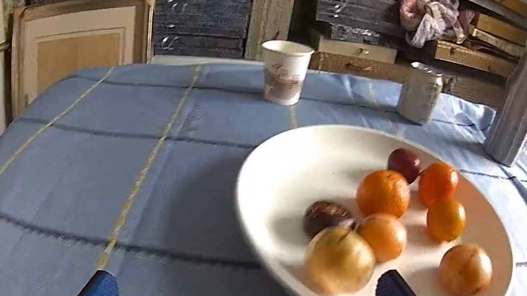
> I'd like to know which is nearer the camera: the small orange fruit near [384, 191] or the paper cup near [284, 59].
the small orange fruit
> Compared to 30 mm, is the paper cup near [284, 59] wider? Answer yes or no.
yes
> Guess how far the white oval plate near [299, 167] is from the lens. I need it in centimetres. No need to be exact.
~32 cm
